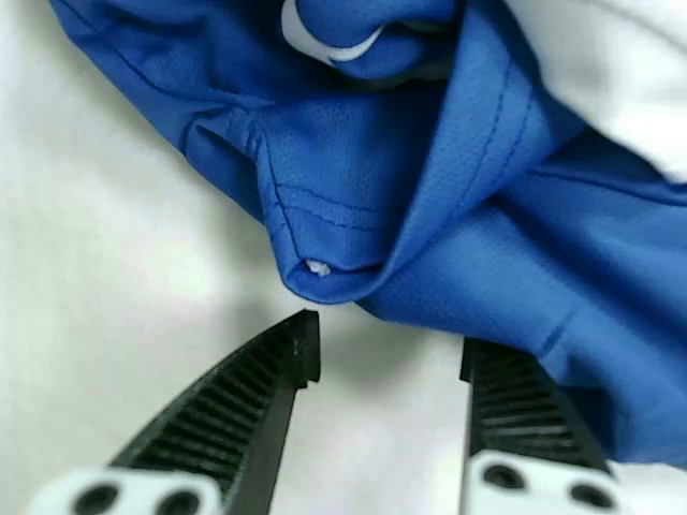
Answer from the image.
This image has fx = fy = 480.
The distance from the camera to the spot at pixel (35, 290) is 6.1 inches.
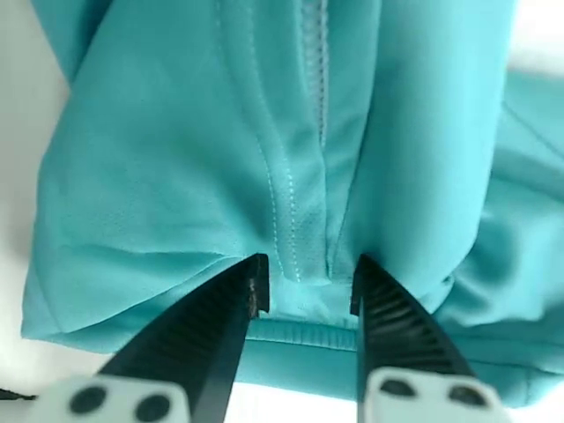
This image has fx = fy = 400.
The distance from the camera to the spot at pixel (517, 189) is 4.9 inches.
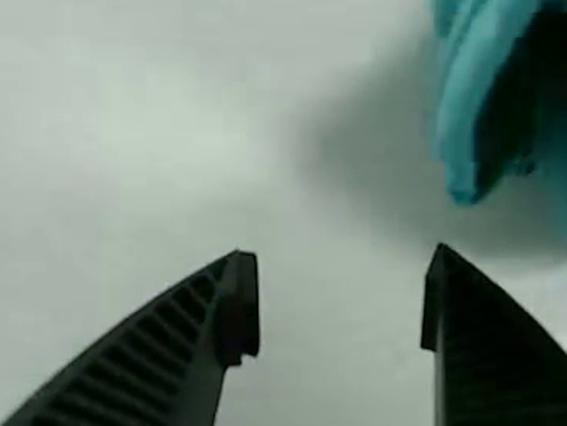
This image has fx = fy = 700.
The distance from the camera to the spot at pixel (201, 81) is 6.9 inches.
